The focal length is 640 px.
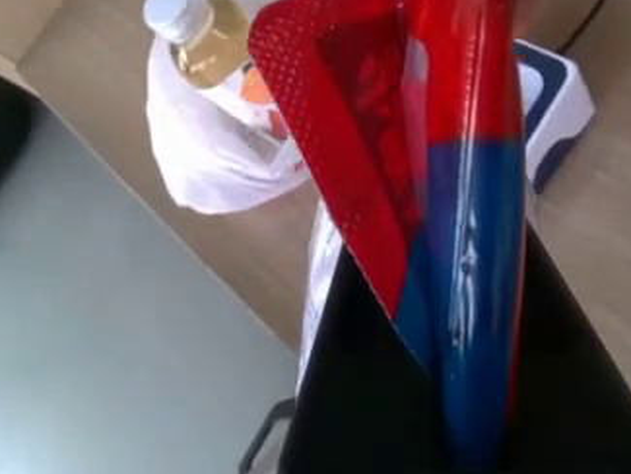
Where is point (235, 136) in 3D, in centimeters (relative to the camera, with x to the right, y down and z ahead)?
(-6.0, -7.7, 49.1)

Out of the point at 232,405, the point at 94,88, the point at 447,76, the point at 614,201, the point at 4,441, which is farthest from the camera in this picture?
the point at 4,441

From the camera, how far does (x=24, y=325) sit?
172.6cm

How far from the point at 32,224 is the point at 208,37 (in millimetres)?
1585

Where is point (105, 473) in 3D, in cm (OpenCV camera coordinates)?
(-45.3, 51.4, 145.9)

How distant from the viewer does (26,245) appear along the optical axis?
1.821 m

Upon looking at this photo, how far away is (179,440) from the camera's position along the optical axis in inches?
55.07

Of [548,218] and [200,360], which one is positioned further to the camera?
[200,360]

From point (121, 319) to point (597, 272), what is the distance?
1.360 metres

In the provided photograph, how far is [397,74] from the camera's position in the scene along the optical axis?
0.263 feet

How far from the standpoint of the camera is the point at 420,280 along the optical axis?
3.10 inches

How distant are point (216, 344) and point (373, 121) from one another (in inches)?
54.80

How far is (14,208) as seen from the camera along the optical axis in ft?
6.211

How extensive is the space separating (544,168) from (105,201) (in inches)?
58.89

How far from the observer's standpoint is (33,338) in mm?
1693

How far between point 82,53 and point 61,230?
1.139 metres

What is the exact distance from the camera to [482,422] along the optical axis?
7.1 cm

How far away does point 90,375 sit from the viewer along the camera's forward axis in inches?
61.75

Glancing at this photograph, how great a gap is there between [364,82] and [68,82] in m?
0.723

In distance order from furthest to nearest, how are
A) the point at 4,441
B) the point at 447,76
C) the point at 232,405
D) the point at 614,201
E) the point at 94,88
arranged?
1. the point at 4,441
2. the point at 232,405
3. the point at 94,88
4. the point at 614,201
5. the point at 447,76

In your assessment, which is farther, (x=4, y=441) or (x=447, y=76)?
(x=4, y=441)

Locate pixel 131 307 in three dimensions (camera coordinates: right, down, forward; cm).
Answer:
(-43.6, 16.7, 157.6)
